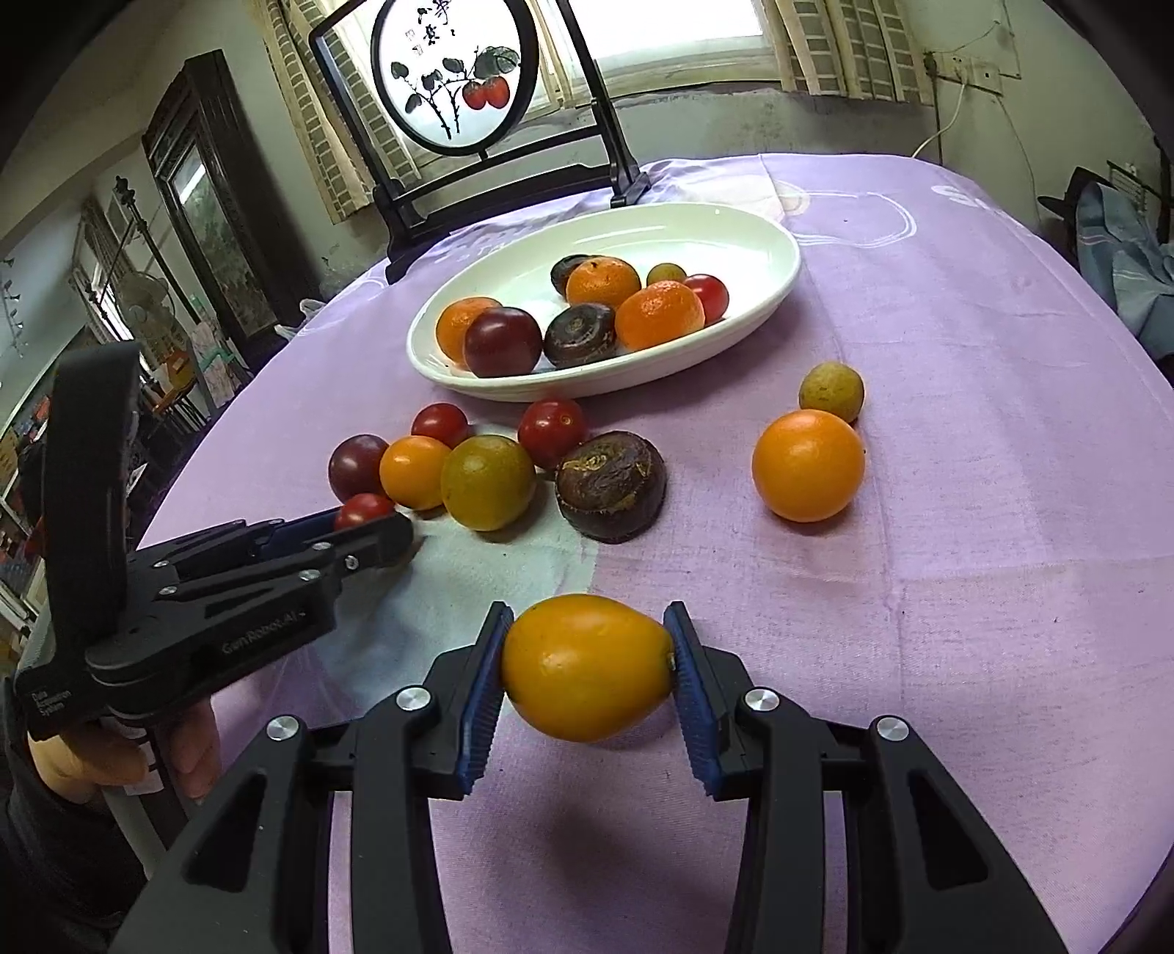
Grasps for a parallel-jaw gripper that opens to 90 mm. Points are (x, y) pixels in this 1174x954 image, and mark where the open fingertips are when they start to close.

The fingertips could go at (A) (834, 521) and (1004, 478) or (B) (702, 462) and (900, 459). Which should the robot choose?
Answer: B

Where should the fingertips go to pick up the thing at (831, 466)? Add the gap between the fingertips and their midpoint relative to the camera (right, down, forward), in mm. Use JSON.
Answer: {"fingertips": [[722, 470], [890, 494]], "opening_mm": 62, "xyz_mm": [74, -6, 142]}

